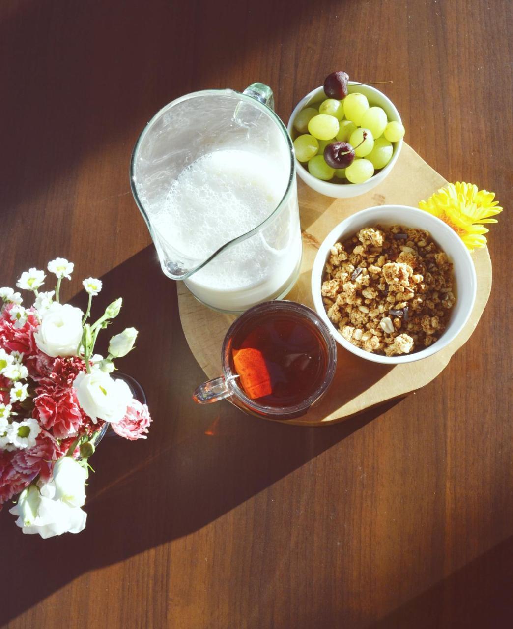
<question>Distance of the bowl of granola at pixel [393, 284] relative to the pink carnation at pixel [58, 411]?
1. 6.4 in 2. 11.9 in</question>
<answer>2</answer>
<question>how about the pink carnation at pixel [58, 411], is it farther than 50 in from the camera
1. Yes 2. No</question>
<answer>2</answer>
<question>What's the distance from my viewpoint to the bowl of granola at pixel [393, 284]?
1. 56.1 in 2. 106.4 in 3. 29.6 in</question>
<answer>3</answer>
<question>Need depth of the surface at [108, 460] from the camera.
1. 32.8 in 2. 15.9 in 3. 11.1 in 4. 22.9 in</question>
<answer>1</answer>
